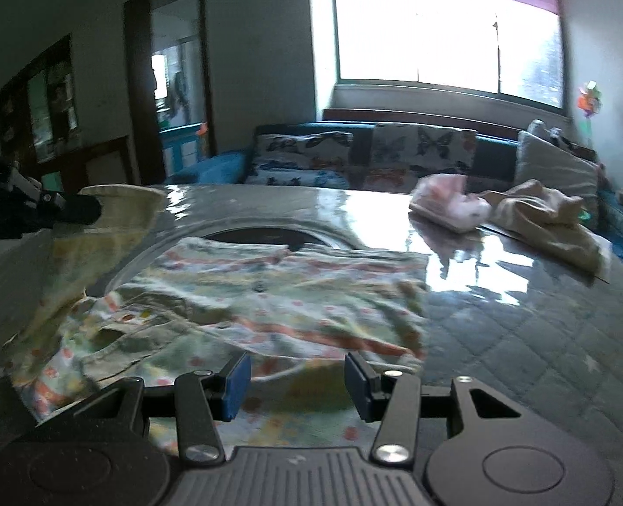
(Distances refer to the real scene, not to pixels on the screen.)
The distance of pixel (473,48) from pixel (166,133) is about 3.05 metres.
The distance of pixel (486,113) from the shirt seen at (262,297) is about 2.62 metres.
The distance of pixel (434,410) from pixel (124,55) is about 3.17 metres.
